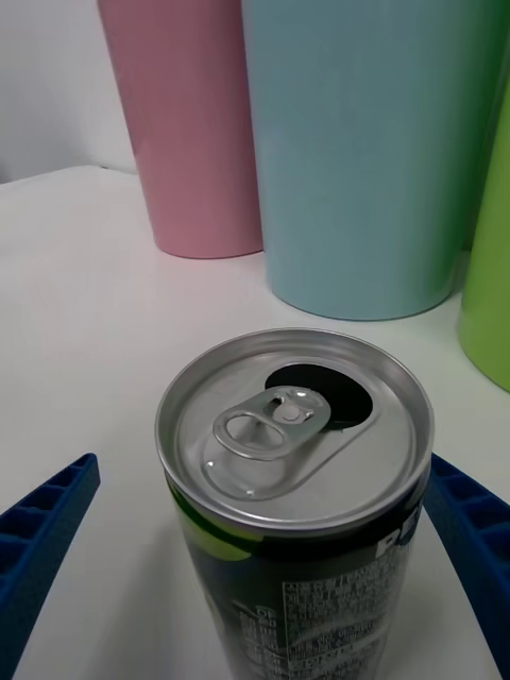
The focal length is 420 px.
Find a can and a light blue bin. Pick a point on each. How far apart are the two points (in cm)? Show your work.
Can: pixel (298, 494), depth: about 6.9 cm
Light blue bin: pixel (369, 150), depth: about 21.9 cm
Offset across the image: about 13.8 cm
Depth offset = 21.9 - 6.9 = 15.0 cm
Straight-line distance = sqrt(offset across the image^2 + depth offset^2) = sqrt(13.8^2 + 15.0^2) = 20.4 cm
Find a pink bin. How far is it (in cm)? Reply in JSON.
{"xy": [183, 86], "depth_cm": 30.1}
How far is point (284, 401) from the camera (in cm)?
8.5
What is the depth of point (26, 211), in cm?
57.3
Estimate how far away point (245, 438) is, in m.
0.079
